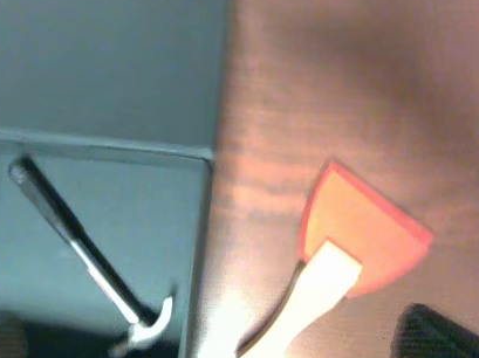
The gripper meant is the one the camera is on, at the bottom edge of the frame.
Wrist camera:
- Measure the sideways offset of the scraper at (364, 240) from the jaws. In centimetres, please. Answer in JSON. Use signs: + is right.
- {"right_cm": 14.0}
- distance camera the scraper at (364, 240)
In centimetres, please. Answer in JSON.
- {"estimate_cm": 29.9}
